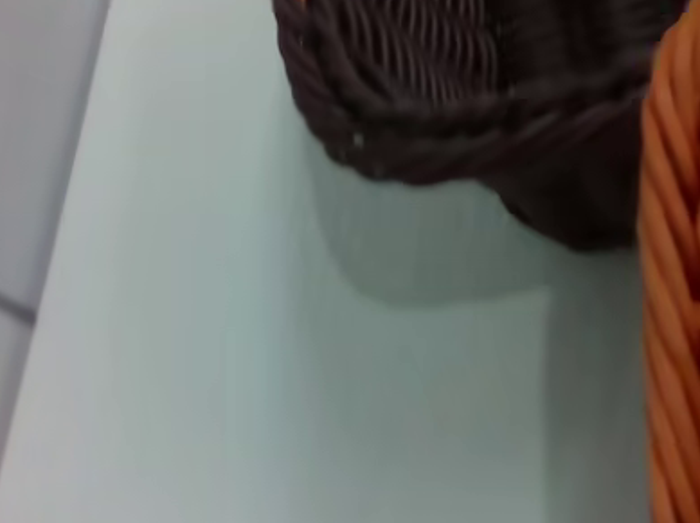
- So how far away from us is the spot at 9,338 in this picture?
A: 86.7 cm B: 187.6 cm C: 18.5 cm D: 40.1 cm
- D
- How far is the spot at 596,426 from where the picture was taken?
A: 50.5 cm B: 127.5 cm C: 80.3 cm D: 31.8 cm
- D
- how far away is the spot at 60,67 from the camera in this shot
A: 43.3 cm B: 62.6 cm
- A
